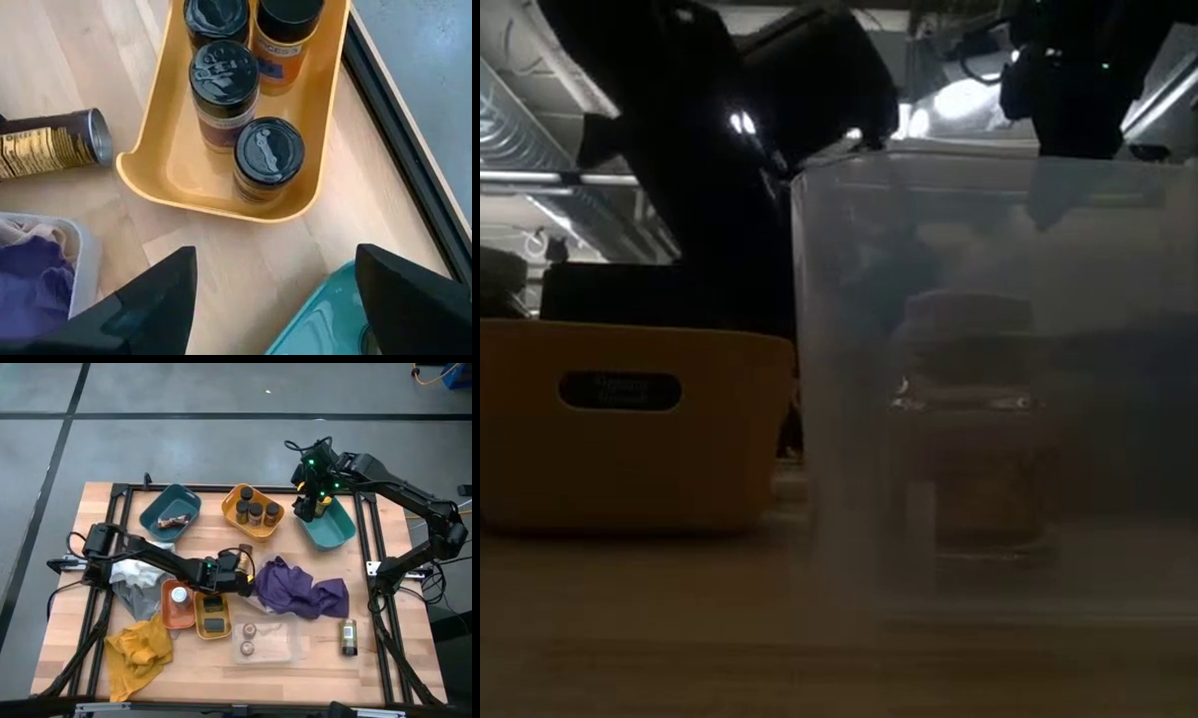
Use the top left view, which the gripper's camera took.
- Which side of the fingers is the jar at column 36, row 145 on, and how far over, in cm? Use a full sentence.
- The TCP must translate sideways to align with the jar at column 36, row 145, by 16.8 centimetres left.
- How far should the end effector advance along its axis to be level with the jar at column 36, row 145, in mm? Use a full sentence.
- Measured along the approach axis, the fingertips are short of the jar at column 36, row 145 by 190 millimetres.
